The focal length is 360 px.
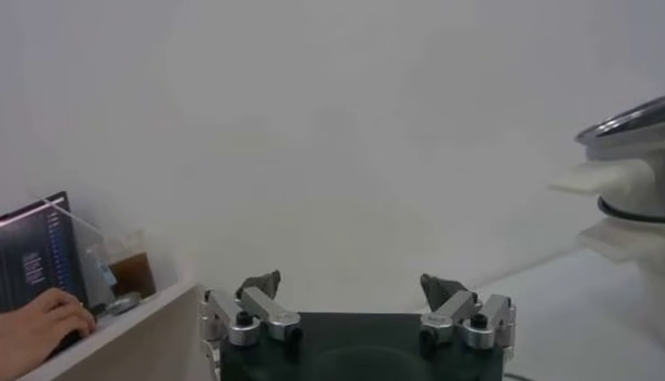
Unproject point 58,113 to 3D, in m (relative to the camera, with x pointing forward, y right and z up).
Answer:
(0.726, -0.556, 0.156)

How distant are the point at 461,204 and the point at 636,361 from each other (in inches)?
13.13

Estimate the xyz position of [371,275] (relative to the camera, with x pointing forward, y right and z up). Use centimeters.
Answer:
(66.9, 7.4, -16.1)

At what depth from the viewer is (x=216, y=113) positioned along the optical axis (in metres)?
0.681

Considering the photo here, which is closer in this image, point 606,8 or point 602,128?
point 602,128

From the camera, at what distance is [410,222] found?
0.651m

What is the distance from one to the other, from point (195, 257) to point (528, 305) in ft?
1.957

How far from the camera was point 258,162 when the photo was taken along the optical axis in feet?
2.224

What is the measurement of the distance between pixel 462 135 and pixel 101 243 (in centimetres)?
74.3

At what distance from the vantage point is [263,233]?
68.9cm

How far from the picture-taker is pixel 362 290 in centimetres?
67.4

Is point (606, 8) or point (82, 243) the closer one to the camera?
point (606, 8)

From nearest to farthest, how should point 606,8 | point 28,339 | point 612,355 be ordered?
point 612,355 < point 28,339 < point 606,8

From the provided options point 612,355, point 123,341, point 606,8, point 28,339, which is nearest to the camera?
point 612,355

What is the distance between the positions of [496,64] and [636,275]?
15.10 inches

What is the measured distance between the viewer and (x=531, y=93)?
0.606m

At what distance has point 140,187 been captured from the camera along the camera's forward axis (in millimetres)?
715

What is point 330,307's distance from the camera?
0.684m

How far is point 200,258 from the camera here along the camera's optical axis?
711 mm

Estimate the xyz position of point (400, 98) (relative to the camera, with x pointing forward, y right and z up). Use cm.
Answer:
(63.4, 12.2, 16.4)

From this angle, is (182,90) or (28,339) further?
(182,90)

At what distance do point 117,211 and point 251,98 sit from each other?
14.25 inches

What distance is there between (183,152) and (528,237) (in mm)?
664
